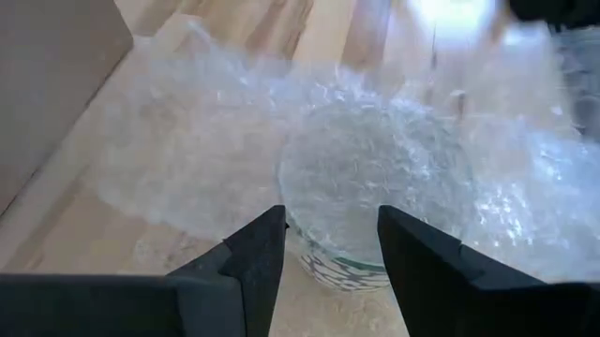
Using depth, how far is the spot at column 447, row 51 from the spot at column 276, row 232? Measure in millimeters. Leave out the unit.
337
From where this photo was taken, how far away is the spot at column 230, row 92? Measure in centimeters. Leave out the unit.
30.1
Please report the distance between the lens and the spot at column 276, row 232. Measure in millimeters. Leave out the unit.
87
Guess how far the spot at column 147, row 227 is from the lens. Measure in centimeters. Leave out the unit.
22.5
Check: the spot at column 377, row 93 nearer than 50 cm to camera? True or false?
True
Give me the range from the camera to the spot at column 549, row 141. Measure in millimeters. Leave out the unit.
269
